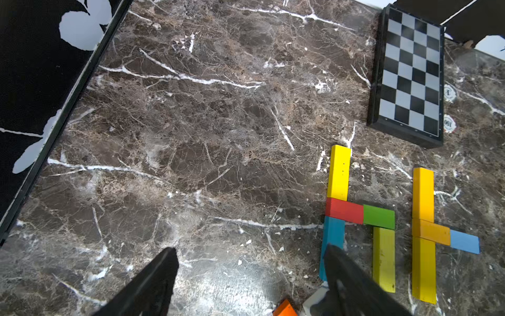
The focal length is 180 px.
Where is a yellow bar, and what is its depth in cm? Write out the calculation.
Position in the image: (383, 268)
Edges: (373, 259), (394, 259)
Size in the image = 394 - 373 = 21 px
True size ≈ 3.4 cm
Distance from the camera = focal length · true size / size in the image = 180 · 3.4 / 21 = 29.1 cm
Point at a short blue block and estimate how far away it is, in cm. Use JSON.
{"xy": [334, 233], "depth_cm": 28.7}
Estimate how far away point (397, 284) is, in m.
0.300
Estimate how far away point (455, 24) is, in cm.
43.3
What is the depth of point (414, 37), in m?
0.380
